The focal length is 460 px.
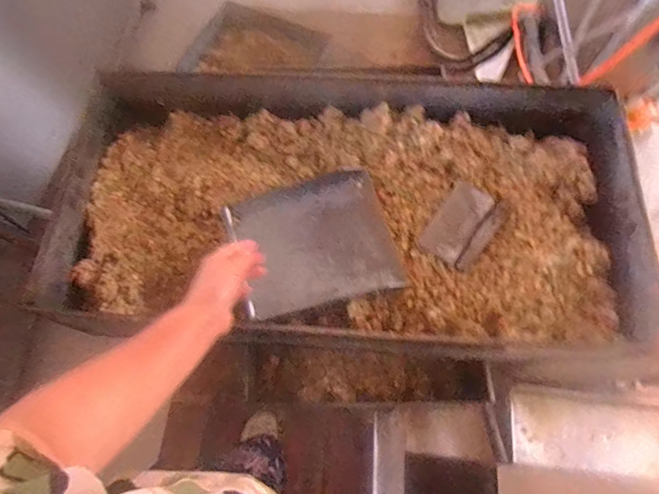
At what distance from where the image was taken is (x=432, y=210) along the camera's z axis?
0.81m

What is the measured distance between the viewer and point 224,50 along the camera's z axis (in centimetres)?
169.2

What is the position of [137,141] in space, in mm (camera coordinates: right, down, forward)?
(-377, -207, 877)

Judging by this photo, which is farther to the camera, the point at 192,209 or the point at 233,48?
the point at 233,48

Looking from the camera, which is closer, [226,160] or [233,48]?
[226,160]

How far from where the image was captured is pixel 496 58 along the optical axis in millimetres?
1639

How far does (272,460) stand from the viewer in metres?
0.79

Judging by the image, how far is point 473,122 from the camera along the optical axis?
852 mm

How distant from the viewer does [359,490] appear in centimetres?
128.2

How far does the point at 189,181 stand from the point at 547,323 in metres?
0.65

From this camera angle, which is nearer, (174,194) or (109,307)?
(109,307)

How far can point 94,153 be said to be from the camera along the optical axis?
0.83 m

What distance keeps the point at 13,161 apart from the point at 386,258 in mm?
934

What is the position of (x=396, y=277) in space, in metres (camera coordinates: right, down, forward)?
(0.111, 0.051, 0.770)

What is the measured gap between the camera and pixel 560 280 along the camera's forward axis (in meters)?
0.74

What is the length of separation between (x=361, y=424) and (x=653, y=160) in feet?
3.14

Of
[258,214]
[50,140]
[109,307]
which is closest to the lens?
[109,307]

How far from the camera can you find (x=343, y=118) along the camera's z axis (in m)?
0.85

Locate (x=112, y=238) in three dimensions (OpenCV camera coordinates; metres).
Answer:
(-0.376, -0.015, 0.774)

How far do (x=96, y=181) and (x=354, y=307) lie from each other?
1.680 ft

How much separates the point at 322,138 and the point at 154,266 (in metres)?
0.38

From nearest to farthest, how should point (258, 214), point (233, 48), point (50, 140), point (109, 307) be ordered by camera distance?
point (109, 307) → point (258, 214) → point (50, 140) → point (233, 48)

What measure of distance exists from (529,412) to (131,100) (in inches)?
55.62
